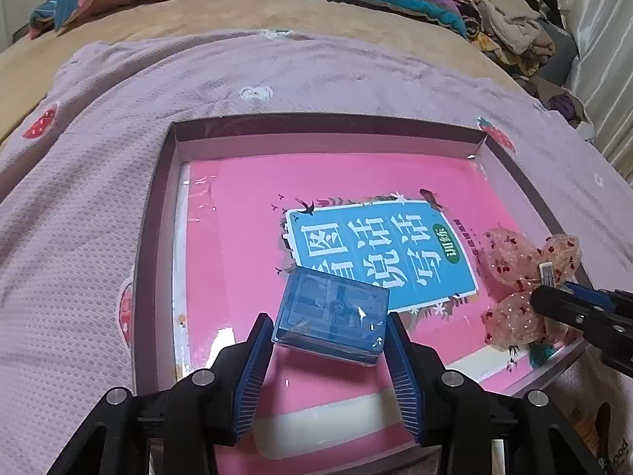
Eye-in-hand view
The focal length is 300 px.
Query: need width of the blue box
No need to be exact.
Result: approx. 4 cm
